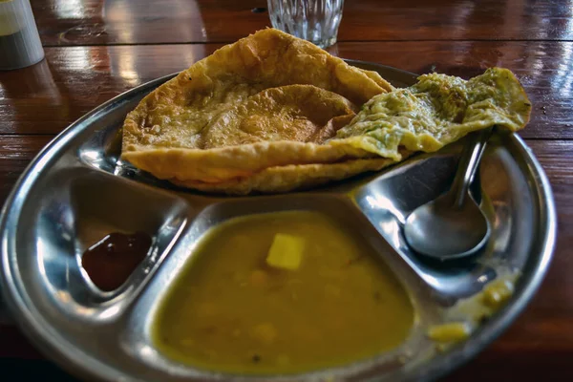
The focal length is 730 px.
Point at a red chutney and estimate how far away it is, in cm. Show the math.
Pixel: (115, 258)
Endpoints: (90, 276), (148, 235)
Apparent span = √((148 - 90)² + (276 - 235)²) = 71 px
Real span ≈ 3.7 cm
Depth = focal length · real span / apparent span = 730 · 3.7 / 71 = 38.0 cm
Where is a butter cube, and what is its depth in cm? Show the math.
Pixel: (286, 252)
Endpoints: (270, 265), (302, 238)
Apparent span = √((302 - 270)² + (265 - 238)²) = 42 px
Real span ≈ 2.1 cm
Depth = focal length · real span / apparent span = 730 · 2.1 / 42 = 36.5 cm
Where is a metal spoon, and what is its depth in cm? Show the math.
Pixel: (452, 212)
Endpoints: (433, 257), (490, 128)
Apparent span = √((490 - 433)² + (257 - 128)²) = 141 px
Real span ≈ 7.2 cm
Depth = focal length · real span / apparent span = 730 · 7.2 / 141 = 37.3 cm
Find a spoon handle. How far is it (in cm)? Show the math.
Pixel: (469, 164)
Endpoints: (454, 204), (483, 129)
Apparent span = √((483 - 454)² + (204 - 129)²) = 80 px
Real span ≈ 4.3 cm
Depth = focal length · real span / apparent span = 730 · 4.3 / 80 = 39.2 cm
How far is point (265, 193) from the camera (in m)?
0.398
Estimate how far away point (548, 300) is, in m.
0.334
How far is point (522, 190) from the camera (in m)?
0.371
